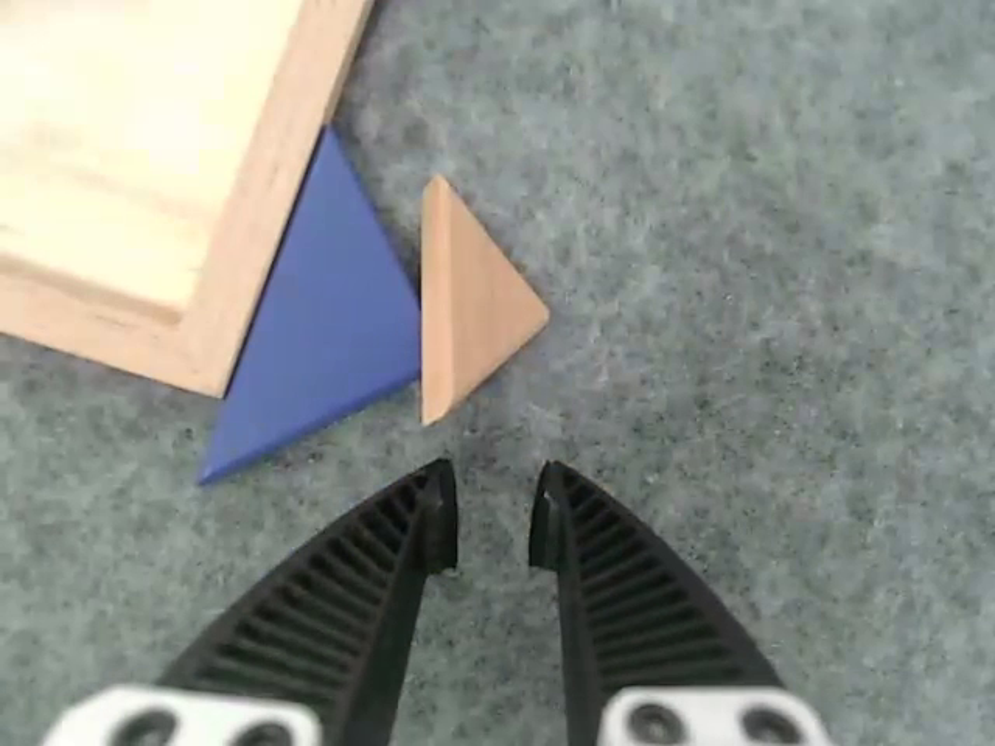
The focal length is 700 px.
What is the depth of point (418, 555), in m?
0.113
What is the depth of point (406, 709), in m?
0.133
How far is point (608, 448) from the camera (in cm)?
14.2
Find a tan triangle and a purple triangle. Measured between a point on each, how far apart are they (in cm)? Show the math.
Tan triangle: pixel (465, 303), depth ≈ 12.5 cm
Purple triangle: pixel (319, 319), depth ≈ 12.7 cm
Difference in the image plane ≈ 2.7 cm
Depth difference = 12.7 - 12.5 = 0.2 cm
Distance = √(difference in the image plane² + depth difference²) = √(2.7² + 0.2²) = 2.7 cm
